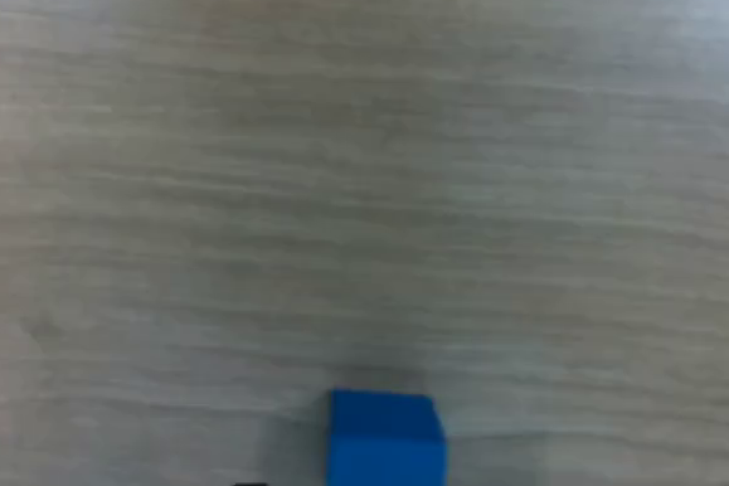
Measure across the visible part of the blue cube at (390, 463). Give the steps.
Physical size ~ 2.5 cm
Edge pixels: (326, 461), (445, 466)
Size in pixels = sqrt((445 - 326)**2 + (466 - 461)**2) = 119 px
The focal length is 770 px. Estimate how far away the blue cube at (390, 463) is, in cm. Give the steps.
Depth = focal length * physical size / size in pixels = 770 * 2.5 / 119 = 16.2 cm
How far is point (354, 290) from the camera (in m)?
0.183
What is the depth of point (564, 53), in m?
0.171
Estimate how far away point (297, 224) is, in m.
0.179
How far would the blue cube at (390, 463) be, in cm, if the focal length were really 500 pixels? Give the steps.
Depth = focal length * physical size / size in pixels = 500 * 2.5 / 119 = 10.5 cm
